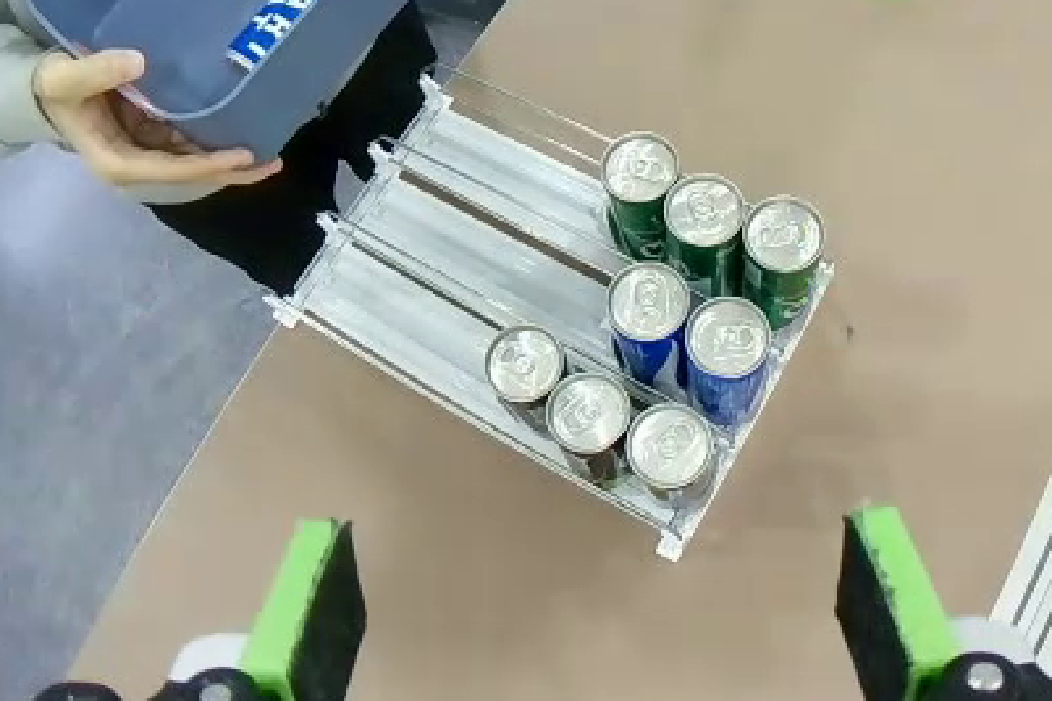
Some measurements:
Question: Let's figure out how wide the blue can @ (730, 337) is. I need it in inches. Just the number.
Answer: 1.9

